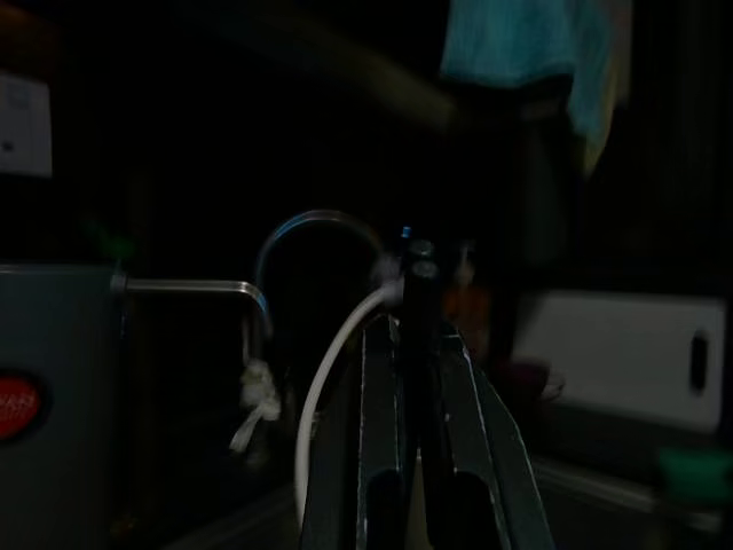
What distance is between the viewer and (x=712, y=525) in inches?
19.90

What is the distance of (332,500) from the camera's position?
2.57 inches

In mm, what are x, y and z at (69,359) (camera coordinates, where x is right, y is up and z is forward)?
(-197, -56, 302)

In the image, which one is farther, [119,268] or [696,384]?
[696,384]

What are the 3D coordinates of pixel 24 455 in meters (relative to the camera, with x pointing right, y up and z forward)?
(-0.214, -0.112, 0.285)

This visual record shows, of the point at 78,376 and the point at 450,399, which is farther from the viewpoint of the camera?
the point at 78,376

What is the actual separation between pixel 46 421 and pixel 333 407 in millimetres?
302

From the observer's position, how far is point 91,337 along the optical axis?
31.3cm

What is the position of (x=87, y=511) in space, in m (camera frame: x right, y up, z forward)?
(-0.197, -0.166, 0.322)

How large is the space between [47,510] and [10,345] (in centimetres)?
11.1

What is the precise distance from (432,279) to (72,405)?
1.054ft

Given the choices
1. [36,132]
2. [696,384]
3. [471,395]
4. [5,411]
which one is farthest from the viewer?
[696,384]

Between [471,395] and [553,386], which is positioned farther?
[553,386]

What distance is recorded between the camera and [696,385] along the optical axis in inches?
29.15

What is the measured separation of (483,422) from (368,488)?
0.79 inches

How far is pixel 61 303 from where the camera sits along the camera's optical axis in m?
0.298

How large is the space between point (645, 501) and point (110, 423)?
0.593 meters

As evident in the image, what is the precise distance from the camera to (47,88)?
449 mm

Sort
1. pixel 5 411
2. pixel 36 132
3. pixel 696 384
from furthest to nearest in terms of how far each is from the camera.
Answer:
pixel 696 384 → pixel 36 132 → pixel 5 411

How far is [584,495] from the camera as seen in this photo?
0.595 meters

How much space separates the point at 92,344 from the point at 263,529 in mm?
296

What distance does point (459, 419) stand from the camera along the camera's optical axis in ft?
0.235

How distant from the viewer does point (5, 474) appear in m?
0.279
